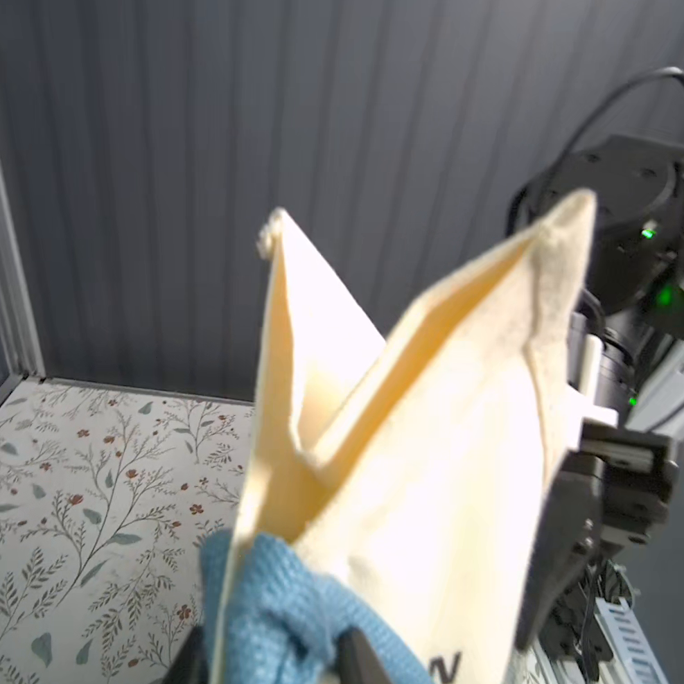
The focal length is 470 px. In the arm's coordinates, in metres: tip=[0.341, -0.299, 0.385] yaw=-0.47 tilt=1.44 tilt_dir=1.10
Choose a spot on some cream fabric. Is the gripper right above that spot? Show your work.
Cream fabric: at (409, 435)
Where the gripper would land: (273, 649)
Error right in the image: about 0.028 m
Error up in the image: about 0.029 m
Image right, in the arm's axes = (cos(yaw), sin(yaw)) = (cos(-0.47), sin(-0.47)) = (0.892, -0.453)
Image up, in the arm's axes = (-sin(yaw), cos(yaw)) = (0.453, 0.892)
Move = error right * image right + error up * image up = 0.028 * (0.892, -0.453) + 0.029 * (0.453, 0.892) = (0.038, 0.013) m
Goal = tip + move = (0.341, -0.299) + (0.038, 0.013) = (0.379, -0.286) m
Distance to move = sqrt(0.038^2 + 0.013^2) = 0.040 m
Lined up (within 0.02 m)? 0.040 >= 0.02, so no
